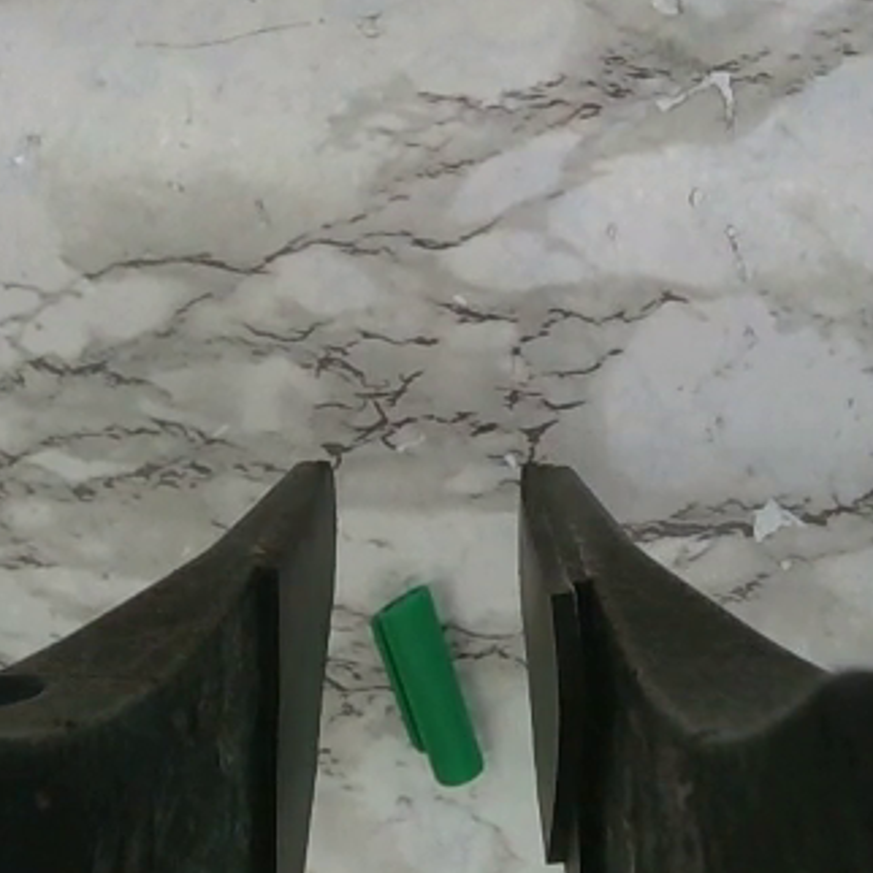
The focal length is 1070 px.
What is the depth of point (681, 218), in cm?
21.9
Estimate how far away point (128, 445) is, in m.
0.22
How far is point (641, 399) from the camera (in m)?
0.22
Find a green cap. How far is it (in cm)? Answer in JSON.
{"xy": [408, 630], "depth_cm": 21.9}
